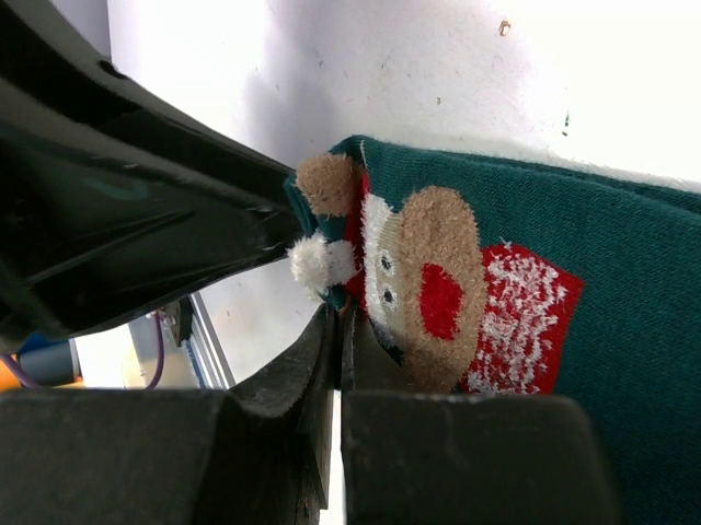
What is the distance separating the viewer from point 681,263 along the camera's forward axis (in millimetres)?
61

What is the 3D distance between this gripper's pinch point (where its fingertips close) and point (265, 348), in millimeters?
110

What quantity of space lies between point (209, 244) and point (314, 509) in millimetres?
76

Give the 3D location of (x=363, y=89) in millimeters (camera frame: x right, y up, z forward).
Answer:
(1, 52, 130)

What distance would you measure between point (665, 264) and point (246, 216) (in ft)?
0.313

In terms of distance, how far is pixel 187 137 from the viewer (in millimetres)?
139

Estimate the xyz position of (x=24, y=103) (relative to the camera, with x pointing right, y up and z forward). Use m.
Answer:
(-0.086, 0.040, 0.109)

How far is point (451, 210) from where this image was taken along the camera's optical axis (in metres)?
0.092

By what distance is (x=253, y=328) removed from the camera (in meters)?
0.253

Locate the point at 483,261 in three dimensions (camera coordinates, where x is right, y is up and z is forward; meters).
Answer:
(0.026, 0.000, 0.089)

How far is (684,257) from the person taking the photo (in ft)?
0.199

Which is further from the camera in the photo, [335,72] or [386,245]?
[335,72]

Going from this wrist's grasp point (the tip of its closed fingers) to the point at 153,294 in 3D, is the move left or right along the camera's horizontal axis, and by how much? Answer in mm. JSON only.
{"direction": "left", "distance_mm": 57}

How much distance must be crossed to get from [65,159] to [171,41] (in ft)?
0.728

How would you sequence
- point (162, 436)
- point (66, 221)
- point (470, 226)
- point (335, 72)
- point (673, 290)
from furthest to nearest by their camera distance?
point (335, 72) → point (66, 221) → point (470, 226) → point (673, 290) → point (162, 436)

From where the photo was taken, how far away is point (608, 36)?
2.90 inches

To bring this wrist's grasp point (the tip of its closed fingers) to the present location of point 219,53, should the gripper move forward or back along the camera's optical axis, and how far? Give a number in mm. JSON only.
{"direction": "forward", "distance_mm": 68}

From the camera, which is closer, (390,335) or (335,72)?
(390,335)

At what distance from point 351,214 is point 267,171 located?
4.0 cm

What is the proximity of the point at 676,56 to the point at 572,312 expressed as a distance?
43 mm

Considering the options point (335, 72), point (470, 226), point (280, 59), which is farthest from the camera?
point (280, 59)

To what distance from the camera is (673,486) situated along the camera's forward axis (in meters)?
0.066

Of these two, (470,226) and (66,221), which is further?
(66,221)

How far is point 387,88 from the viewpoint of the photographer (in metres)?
0.121

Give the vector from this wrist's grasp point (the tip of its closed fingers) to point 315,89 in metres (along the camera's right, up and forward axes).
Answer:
(-0.010, 0.079, 0.002)

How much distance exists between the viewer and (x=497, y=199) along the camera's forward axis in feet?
0.274

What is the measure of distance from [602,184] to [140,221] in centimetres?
11.1
